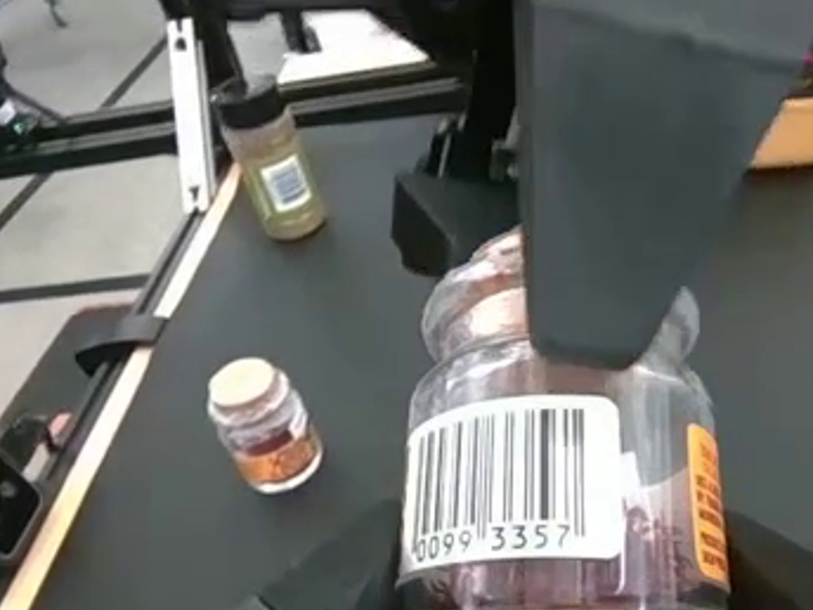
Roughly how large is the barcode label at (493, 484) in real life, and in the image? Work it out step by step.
Real size ≈ 2.6 cm
Opposite edges: (405, 492), (621, 473)
Size in the image = √((621 − 405)² + (492 − 473)²) = 217 px
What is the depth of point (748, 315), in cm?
41.5
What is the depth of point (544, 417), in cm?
8.5
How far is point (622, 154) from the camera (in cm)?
8.0
